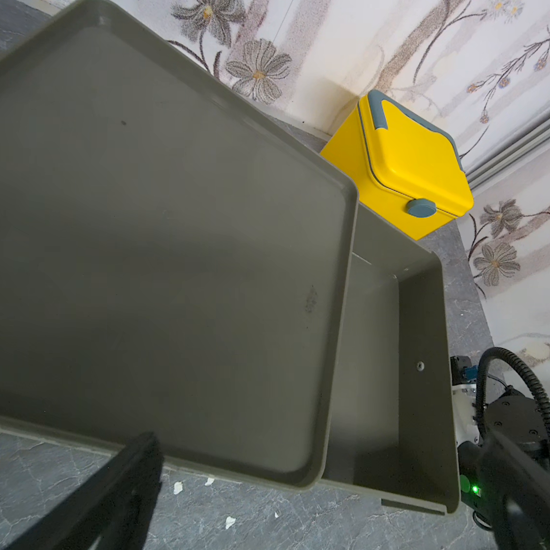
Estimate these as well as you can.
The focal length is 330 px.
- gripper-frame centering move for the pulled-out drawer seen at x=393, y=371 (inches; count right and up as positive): 2.7, -5.0
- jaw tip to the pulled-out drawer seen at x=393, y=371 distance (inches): 8.5
